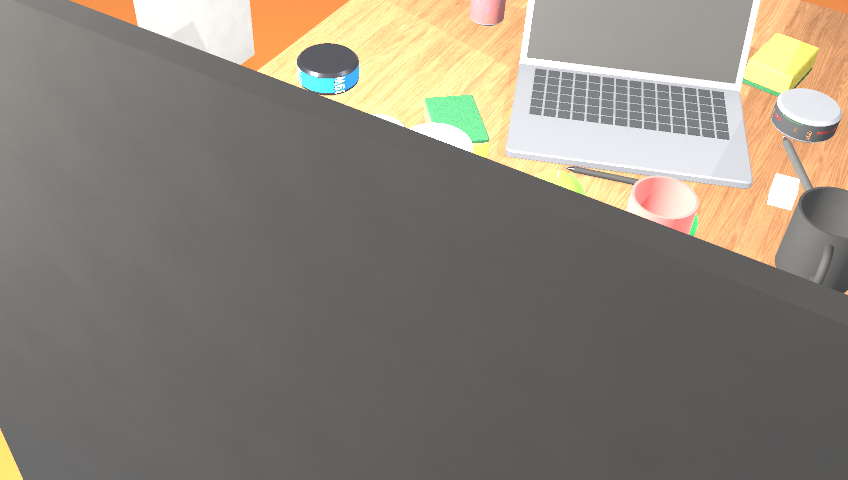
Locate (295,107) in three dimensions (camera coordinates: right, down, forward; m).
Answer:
(-0.073, -0.075, 0.534)

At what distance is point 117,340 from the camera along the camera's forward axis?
827 millimetres

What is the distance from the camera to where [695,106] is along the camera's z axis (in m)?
1.278

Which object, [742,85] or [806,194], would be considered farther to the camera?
[742,85]

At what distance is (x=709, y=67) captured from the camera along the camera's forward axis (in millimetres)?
1307

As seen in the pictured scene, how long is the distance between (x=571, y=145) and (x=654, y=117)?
0.137 m

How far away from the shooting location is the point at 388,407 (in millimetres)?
668

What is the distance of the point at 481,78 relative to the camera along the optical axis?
1.328 metres

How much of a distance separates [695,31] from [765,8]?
0.960ft

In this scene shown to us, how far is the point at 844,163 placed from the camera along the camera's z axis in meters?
1.221

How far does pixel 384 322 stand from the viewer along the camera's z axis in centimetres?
60.9

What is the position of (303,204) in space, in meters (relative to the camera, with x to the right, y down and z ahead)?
(-0.074, -0.022, 0.579)

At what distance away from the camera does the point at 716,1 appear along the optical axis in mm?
1278

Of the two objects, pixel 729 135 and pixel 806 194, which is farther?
pixel 729 135

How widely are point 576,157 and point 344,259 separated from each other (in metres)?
0.653

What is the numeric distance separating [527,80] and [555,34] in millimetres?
79

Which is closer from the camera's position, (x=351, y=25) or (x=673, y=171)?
(x=673, y=171)
